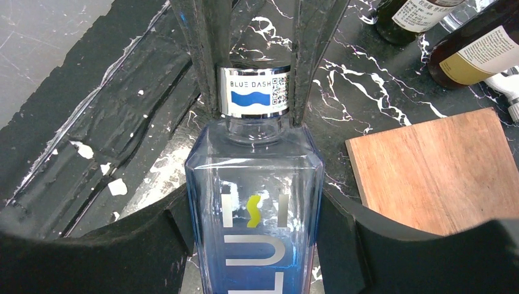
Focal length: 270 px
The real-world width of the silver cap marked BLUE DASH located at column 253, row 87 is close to 2.0 centimetres.
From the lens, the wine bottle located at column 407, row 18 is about 32.0 centimetres away.
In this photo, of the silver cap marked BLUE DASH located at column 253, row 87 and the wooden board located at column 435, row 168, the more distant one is the wooden board.
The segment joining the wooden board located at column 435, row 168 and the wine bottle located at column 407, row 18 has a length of 18.9 centimetres.
